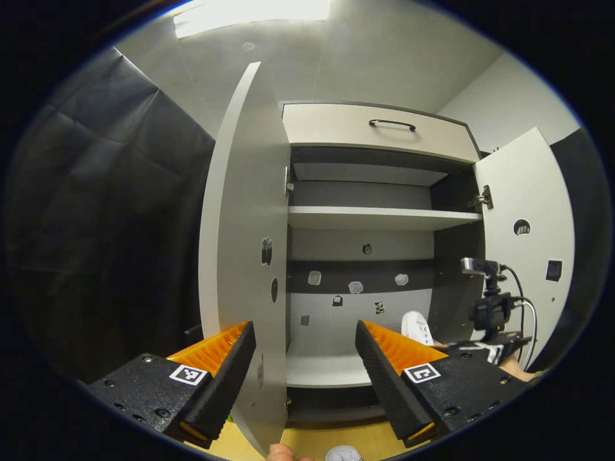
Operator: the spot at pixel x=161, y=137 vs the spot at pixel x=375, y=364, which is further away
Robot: spot at pixel x=161, y=137
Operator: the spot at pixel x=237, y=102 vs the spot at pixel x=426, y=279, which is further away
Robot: spot at pixel x=426, y=279
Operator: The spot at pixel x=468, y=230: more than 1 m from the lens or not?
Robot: No.
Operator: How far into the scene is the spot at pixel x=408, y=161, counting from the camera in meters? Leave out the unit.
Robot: 0.428
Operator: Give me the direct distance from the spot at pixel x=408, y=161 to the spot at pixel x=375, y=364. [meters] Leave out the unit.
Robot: 0.484
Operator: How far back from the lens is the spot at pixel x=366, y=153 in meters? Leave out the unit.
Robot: 0.424
